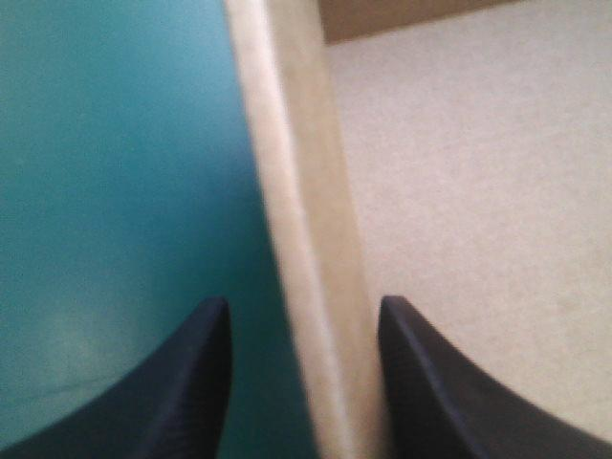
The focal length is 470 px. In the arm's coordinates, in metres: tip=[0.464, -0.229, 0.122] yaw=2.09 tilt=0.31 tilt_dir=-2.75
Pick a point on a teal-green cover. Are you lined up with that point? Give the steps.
Teal-green cover: pixel (132, 220)
Spot straight below the gripper: (303, 302)
Gap right in the picture ~ -0.051 m
Gap up in the picture ~ 0.027 m
Picture right, in the arm's axes = (cos(yaw), sin(yaw)) = (cos(2.09), sin(2.09)) = (-0.496, 0.868)
Picture up, in the arm's axes = (-sin(yaw), cos(yaw)) = (-0.868, -0.496)
Move = gap right * picture right + gap up * picture up = -0.051 * (-0.496, 0.868) + 0.027 * (-0.868, -0.496) = (0.002, -0.058) m
New position = tip + move = (0.464, -0.229) + (0.002, -0.058) = (0.466, -0.287) m
Length of the move = sqrt(0.002**2 + (-0.058)**2) = 0.058 m
Lined up (within 0.02 m)? 0.058 >= 0.02, so no
